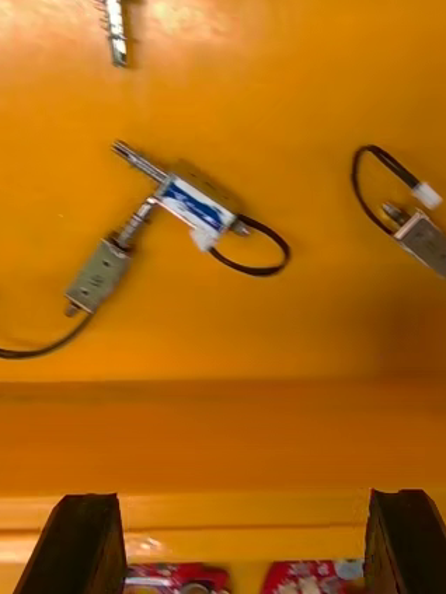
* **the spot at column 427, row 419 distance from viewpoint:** 0.23 meters
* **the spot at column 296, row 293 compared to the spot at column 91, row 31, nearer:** the spot at column 91, row 31
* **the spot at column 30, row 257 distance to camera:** 0.23 meters
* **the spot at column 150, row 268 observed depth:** 0.23 meters
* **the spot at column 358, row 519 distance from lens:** 0.20 meters
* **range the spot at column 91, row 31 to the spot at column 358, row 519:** 0.20 meters
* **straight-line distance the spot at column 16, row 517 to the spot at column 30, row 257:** 0.10 meters
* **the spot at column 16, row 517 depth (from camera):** 0.21 meters
